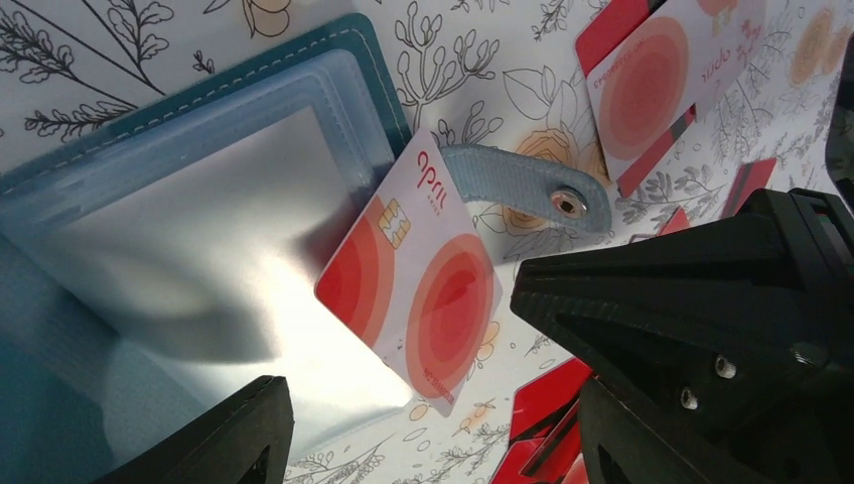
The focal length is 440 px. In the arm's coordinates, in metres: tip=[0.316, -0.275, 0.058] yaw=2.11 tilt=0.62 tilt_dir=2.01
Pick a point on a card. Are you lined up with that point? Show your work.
Card: pixel (407, 287)
Where the gripper would land, going straight down: (382, 338)
Error right in the picture ≈ 0.012 m
Error up in the picture ≈ 0.008 m
Picture right, in the arm's axes = (cos(yaw), sin(yaw)) = (cos(2.11), sin(2.11)) = (-0.513, 0.858)
Picture up, in the arm's axes = (-sin(yaw), cos(yaw)) = (-0.858, -0.513)
Move = error right × picture right + error up × picture up = 0.012 × (-0.513, 0.858) + 0.008 × (-0.858, -0.513) = (-0.013, 0.006) m
Goal = tip + move = (0.316, -0.275) + (-0.013, 0.006) = (0.303, -0.269) m
Distance to move = √((-0.013)² + 0.006²) = 0.014 m
Lined up (within 0.02 m)? 0.014 < 0.02, so yes
